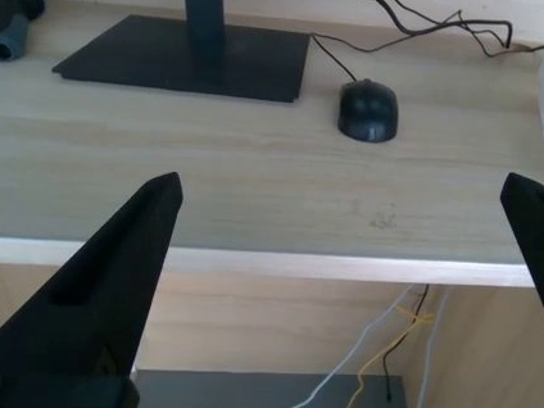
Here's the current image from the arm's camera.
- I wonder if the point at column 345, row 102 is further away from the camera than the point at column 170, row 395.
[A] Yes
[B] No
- B
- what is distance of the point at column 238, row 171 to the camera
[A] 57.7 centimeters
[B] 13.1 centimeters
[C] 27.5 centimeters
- C
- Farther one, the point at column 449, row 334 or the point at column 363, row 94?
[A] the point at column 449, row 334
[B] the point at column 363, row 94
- A
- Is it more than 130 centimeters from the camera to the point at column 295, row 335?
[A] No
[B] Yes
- A
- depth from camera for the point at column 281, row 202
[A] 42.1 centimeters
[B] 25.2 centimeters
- B
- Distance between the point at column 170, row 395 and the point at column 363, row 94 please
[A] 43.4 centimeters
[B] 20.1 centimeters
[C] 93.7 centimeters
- C
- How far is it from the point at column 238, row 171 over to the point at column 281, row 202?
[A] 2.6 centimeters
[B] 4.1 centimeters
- B
